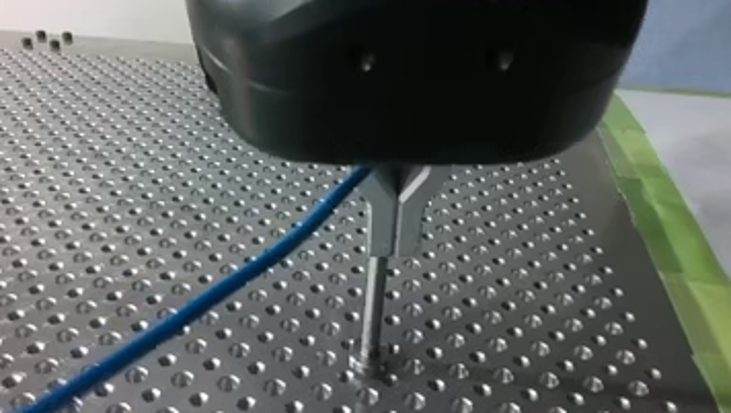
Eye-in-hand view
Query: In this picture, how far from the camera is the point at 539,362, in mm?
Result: ~291 mm.
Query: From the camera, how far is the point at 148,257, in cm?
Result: ~34.1 cm.
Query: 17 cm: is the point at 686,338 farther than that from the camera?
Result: Yes.
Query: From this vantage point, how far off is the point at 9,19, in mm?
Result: ~804 mm.
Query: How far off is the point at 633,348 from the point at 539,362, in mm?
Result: ~50 mm.
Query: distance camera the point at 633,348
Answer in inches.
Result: ~12.0 in.
